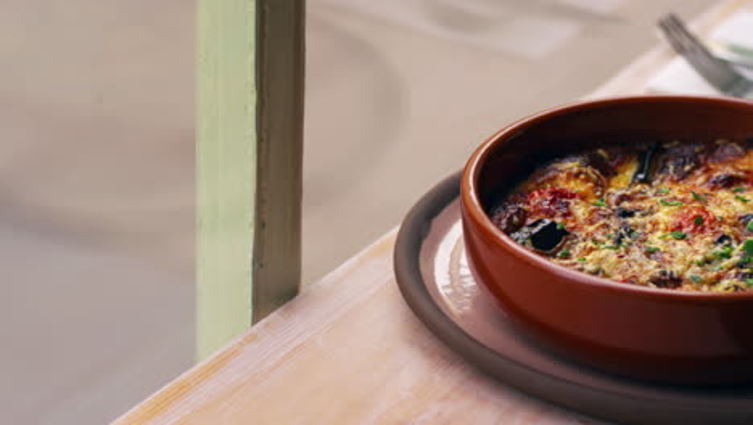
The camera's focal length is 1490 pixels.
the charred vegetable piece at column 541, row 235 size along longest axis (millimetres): 22
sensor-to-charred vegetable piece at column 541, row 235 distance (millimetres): 560
